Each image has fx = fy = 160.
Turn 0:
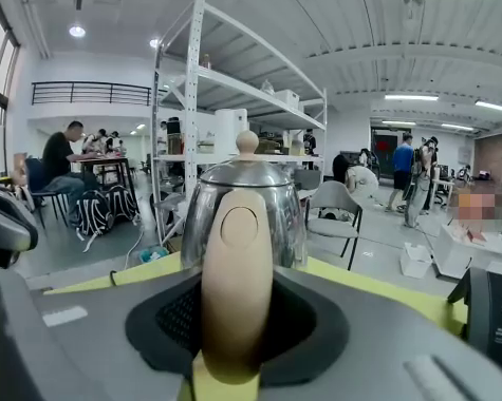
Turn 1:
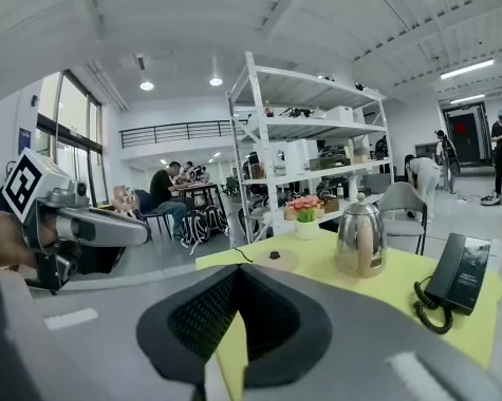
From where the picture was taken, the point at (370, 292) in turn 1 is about 0.32 meters away.
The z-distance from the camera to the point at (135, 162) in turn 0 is 5.16 meters.
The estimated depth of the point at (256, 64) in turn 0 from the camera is 1.13 meters.
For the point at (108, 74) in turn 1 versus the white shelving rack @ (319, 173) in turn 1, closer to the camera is the white shelving rack @ (319, 173) in turn 1.
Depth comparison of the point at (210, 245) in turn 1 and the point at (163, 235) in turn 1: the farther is the point at (163, 235) in turn 1.
